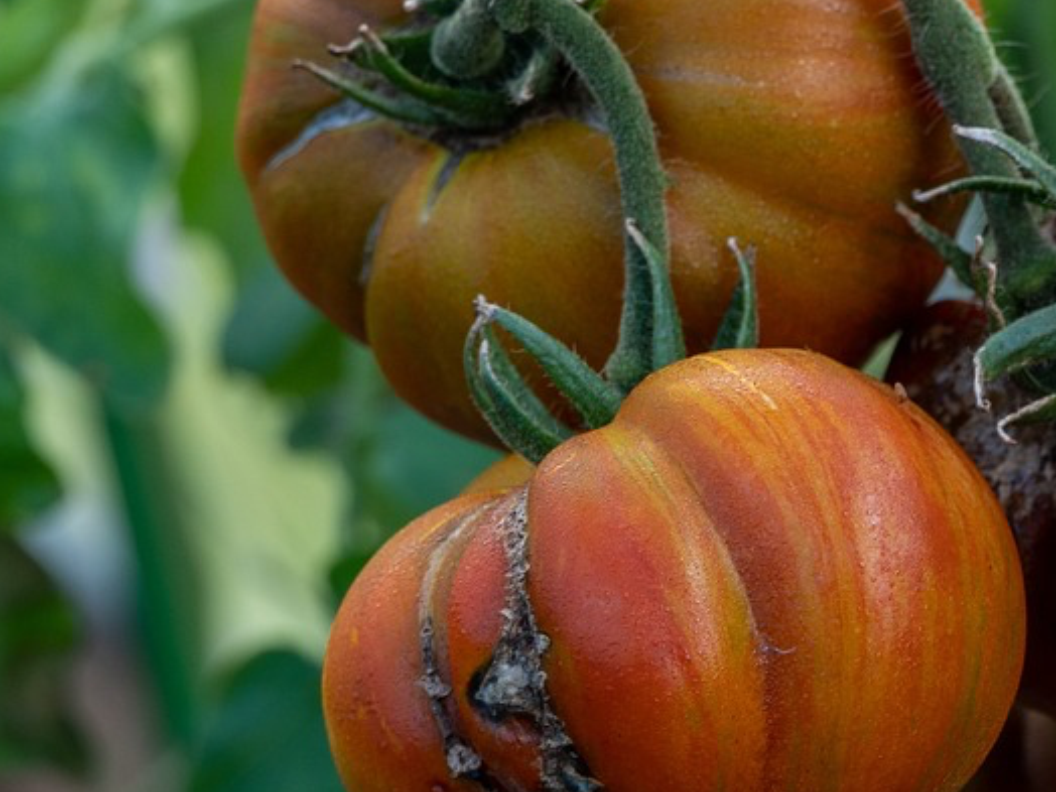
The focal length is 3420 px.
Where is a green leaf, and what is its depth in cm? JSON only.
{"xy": [73, 228], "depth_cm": 58.2}
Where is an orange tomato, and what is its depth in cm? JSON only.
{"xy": [684, 651], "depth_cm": 32.9}
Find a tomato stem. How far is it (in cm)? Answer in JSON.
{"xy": [629, 168], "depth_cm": 35.8}
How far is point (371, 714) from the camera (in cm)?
34.2
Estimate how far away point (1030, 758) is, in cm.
40.9
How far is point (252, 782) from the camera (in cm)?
54.9
